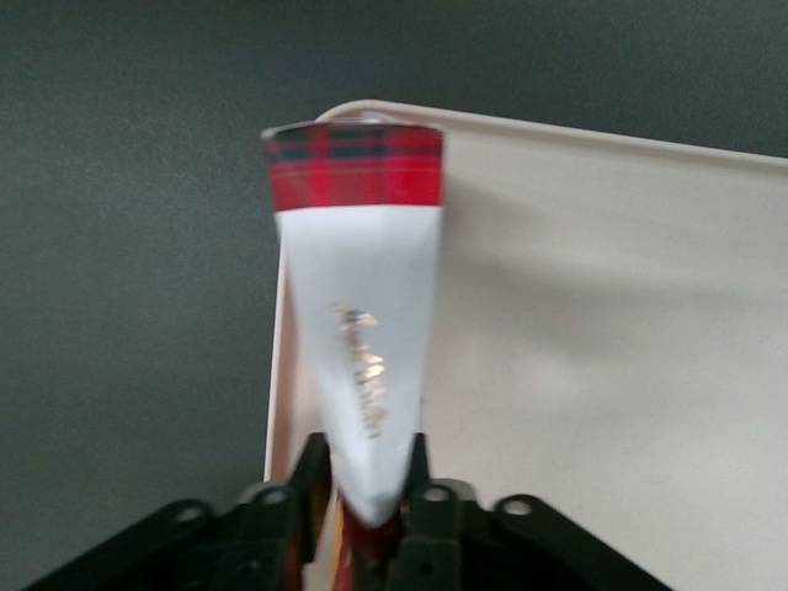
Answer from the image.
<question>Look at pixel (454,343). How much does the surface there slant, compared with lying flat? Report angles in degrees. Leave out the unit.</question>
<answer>0</answer>
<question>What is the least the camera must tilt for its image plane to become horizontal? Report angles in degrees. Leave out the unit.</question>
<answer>10</answer>
